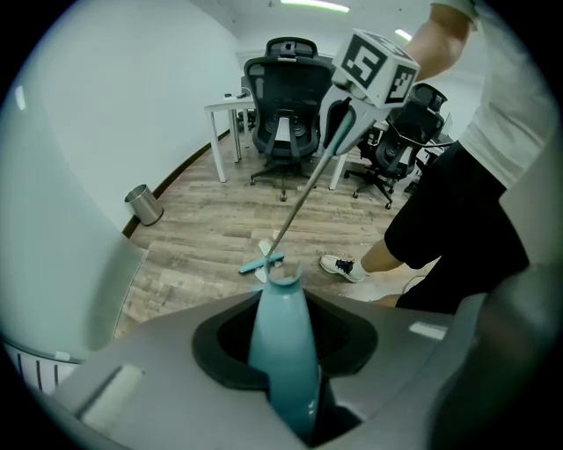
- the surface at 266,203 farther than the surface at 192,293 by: 491 mm
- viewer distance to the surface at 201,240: 852 mm
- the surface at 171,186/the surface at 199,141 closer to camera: The surface at 171,186
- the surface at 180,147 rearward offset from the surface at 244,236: 430 mm
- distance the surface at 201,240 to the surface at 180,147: 1423 mm
